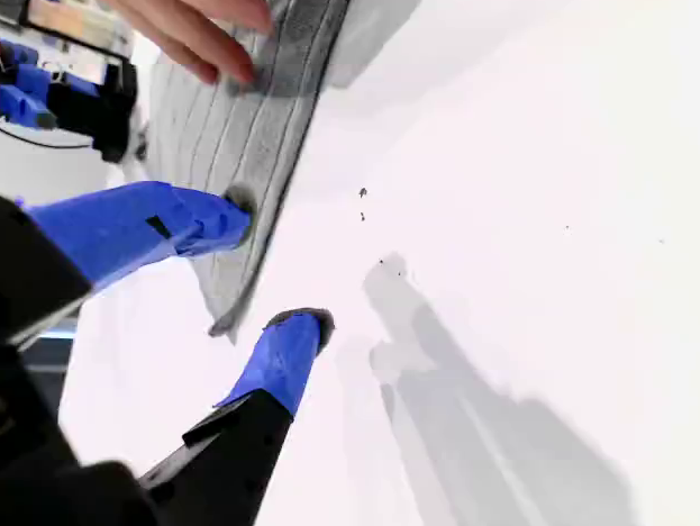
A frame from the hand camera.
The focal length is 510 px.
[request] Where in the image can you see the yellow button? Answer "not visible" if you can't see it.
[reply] not visible
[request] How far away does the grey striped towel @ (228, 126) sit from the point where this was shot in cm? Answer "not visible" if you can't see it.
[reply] around 28.1 centimeters
